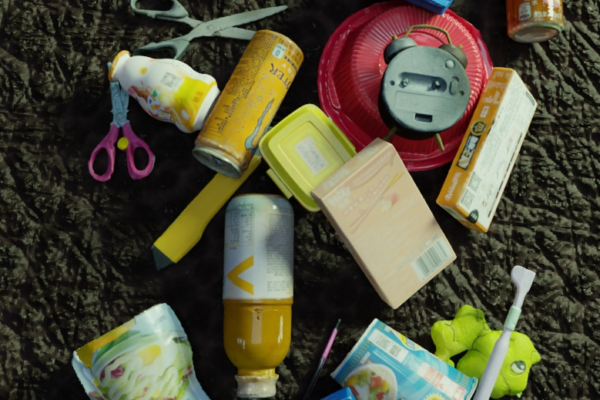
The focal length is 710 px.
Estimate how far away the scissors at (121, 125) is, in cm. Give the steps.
Edge pixels: (119, 83), (93, 179)
True size across the line of sight: about 10.3 cm
Size in the image = sqrt((119 - 93)^2 + (179 - 83)^2) = 99 px
Distance from the camera = focal length * true size / size in the image = 710 * 10.3 / 99 = 73.9 cm
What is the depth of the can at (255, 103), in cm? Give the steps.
Edge pixels: (284, 35), (212, 169)
True size across the line of sight: about 15.3 cm
Size in the image = sqrt((284 - 212)^2 + (169 - 35)^2) = 152 px
Distance from the camera = focal length * true size / size in the image = 710 * 15.3 / 152 = 71.5 cm
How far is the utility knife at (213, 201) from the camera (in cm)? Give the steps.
Edge pixels: (258, 150), (155, 265)
True size across the line of sight: about 15.8 cm
Size in the image = sqrt((258 - 155)^2 + (265 - 150)^2) = 154 px
Distance from the camera = focal length * true size / size in the image = 710 * 15.8 / 154 = 72.8 cm
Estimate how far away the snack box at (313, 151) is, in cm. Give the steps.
Edge pixels: (260, 139), (320, 209)
True size across the line of sight: about 9.0 cm
Size in the image = sqrt((320 - 260)^2 + (209 - 139)^2) = 92 px
Distance from the camera = focal length * true size / size in the image = 710 * 9.0 / 92 = 69.5 cm
